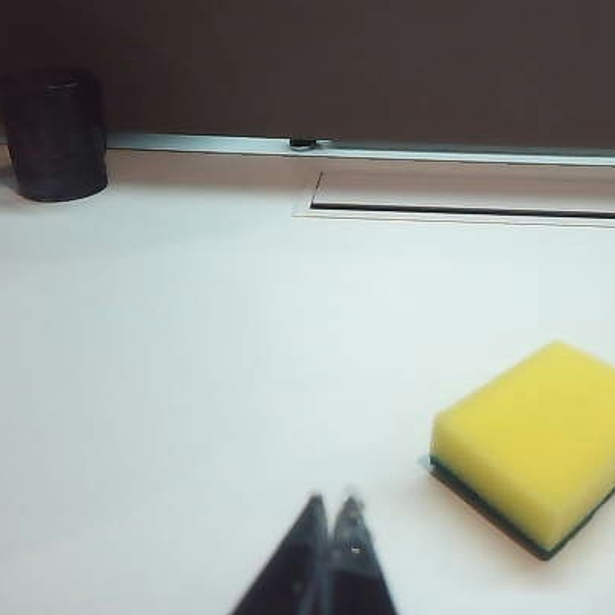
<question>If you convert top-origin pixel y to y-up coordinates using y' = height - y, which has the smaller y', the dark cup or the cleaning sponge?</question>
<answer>the cleaning sponge</answer>
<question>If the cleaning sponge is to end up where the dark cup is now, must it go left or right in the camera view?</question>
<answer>left</answer>
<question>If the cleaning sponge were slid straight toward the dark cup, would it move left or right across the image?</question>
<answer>left</answer>
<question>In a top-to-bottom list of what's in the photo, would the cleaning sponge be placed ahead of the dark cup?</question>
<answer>no</answer>
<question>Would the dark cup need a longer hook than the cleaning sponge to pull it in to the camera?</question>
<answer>yes</answer>
